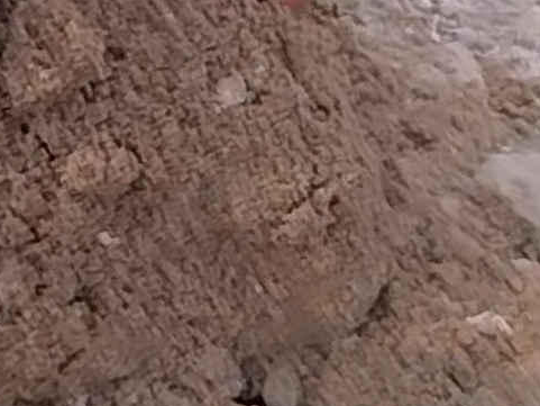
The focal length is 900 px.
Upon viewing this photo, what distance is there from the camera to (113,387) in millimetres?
430

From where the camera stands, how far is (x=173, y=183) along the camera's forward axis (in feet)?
1.256

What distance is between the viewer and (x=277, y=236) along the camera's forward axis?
15.97 inches

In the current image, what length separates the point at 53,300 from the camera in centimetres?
37.1

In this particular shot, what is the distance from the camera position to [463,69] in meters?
0.611

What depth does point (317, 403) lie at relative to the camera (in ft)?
1.503

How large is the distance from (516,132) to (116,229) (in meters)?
0.325

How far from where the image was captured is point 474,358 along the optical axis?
17.84 inches

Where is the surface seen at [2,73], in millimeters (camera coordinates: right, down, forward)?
(-106, -51, 349)

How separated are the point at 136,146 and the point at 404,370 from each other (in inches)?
7.01

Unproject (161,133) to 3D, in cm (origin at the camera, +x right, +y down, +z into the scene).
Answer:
(-4.6, -3.0, 37.9)

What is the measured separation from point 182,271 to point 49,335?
0.068 meters

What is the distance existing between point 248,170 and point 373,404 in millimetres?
136

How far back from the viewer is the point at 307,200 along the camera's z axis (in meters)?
0.404

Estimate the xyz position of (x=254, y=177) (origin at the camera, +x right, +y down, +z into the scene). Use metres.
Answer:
(-0.007, -0.012, 0.397)

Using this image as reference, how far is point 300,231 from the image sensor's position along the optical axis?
0.404 m
